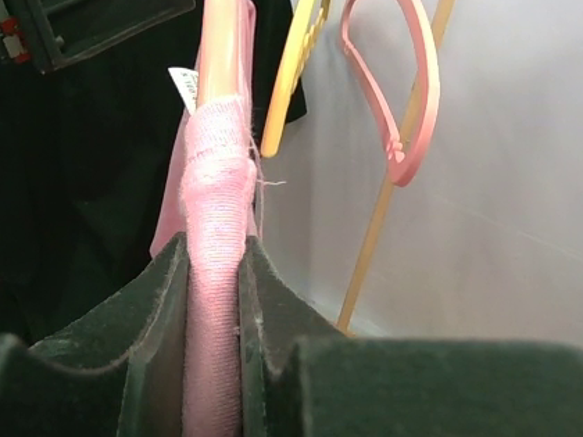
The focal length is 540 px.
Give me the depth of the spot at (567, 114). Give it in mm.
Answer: Roughly 609 millimeters.
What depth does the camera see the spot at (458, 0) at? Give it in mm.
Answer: It's roughly 619 millimeters from the lens.
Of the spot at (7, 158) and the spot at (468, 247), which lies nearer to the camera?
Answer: Going with the spot at (7, 158).
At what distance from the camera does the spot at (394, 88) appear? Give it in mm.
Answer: Maybe 695 millimeters.
